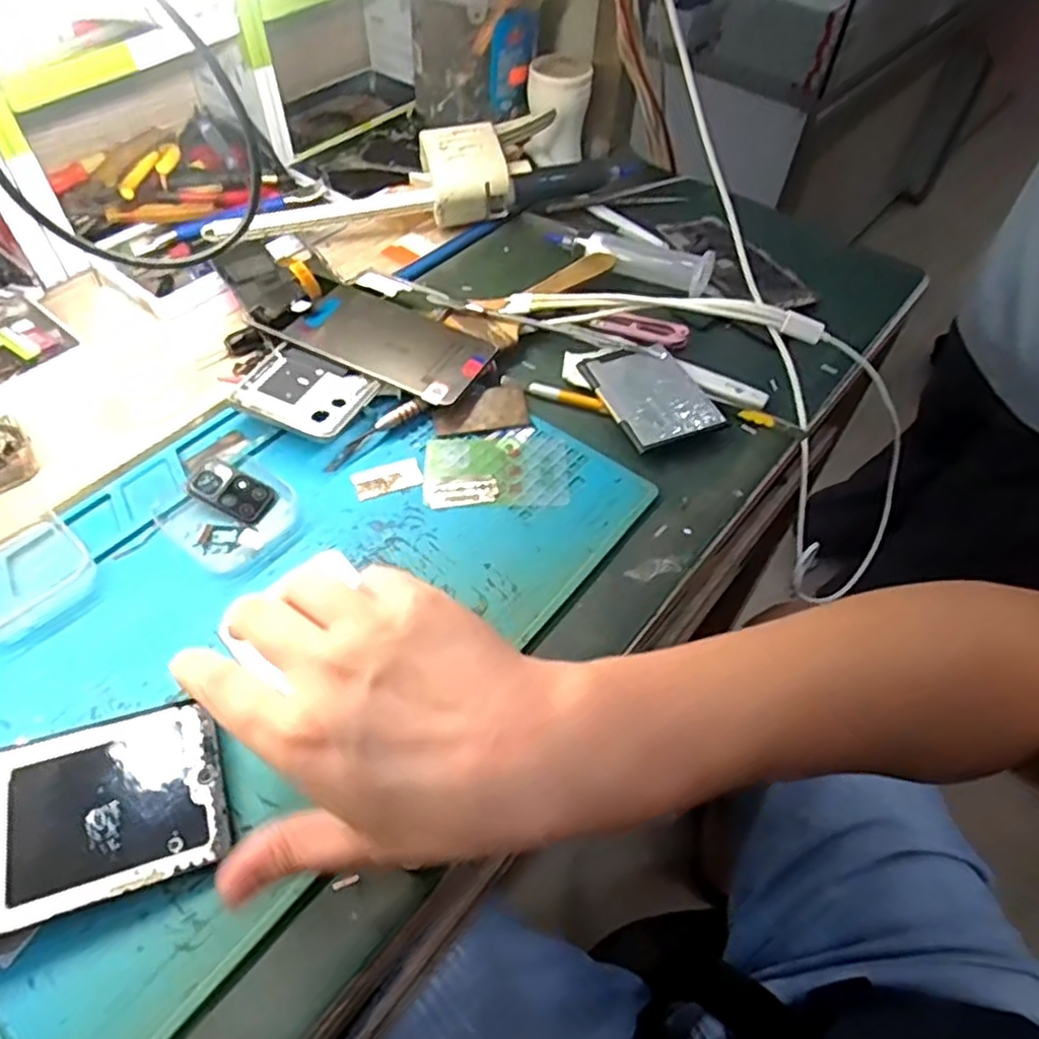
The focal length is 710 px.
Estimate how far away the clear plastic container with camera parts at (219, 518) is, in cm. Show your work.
Endpoints: (187, 481), (278, 554)
Real size ≈ 6.5 cm
Size in the image = √((278 - 187)² + (554 - 481)²) = 117 px
Depth = focal length · real size / size in the image = 710 · 6.5 / 117 = 39.4 cm
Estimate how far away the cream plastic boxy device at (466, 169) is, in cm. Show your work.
Endpoints: (455, 126), (479, 222)
Real size ≈ 8.1 cm
Size in the image = √((479 - 455)² + (222 - 126)²) = 99 px
Depth = focal length · real size / size in the image = 710 · 8.1 / 99 = 58.1 cm
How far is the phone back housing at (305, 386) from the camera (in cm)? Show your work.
Endpoints: (247, 372), (355, 418)
Real size ≈ 7.2 cm
Size in the image = √((355 - 247)² + (418 - 372)²) = 117 px
Depth = focal length · real size / size in the image = 710 · 7.2 / 117 = 43.7 cm
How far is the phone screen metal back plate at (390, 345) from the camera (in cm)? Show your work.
Endpoints: (258, 324), (446, 405)
Real size ≈ 13.8 cm
Size in the image = √((446 - 258)² + (405 - 324)²) = 205 px
Depth = focal length · real size / size in the image = 710 · 13.8 / 205 = 47.8 cm
